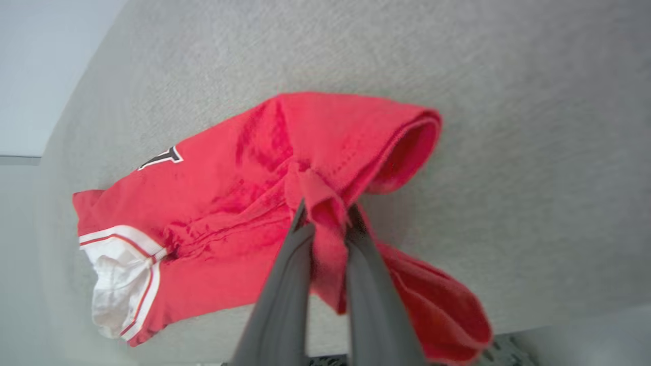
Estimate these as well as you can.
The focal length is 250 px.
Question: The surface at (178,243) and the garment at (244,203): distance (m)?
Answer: About 0.090 m.

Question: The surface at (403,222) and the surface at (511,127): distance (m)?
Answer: About 0.073 m.

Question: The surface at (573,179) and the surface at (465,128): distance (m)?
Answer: About 0.052 m.

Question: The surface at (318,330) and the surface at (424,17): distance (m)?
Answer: About 0.211 m.

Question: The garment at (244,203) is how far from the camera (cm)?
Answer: About 19.2 cm.

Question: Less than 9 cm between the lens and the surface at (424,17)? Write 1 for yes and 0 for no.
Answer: 0

